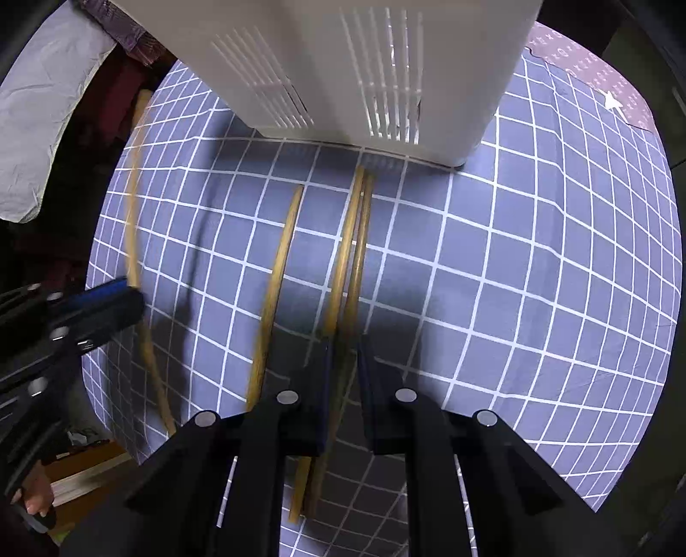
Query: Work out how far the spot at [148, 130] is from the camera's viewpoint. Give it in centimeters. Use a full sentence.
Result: The z-distance from the camera to the spot at [148, 130] is 18.8 cm.
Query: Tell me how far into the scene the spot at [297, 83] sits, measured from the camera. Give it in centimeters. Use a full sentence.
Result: The distance between the lens and the spot at [297, 83] is 8.6 cm.
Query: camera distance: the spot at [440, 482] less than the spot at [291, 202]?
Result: Yes.
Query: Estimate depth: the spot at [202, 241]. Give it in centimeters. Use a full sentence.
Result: Looking through the camera, the spot at [202, 241] is about 15.7 cm away.
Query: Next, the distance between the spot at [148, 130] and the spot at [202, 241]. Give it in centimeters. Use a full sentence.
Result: The estimated distance from the spot at [202, 241] to the spot at [148, 130] is 17.7 cm.
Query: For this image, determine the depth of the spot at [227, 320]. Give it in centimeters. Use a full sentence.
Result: The camera sees the spot at [227, 320] at a depth of 14.9 cm.
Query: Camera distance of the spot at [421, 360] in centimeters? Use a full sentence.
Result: The spot at [421, 360] appears at a camera distance of 12.5 cm.
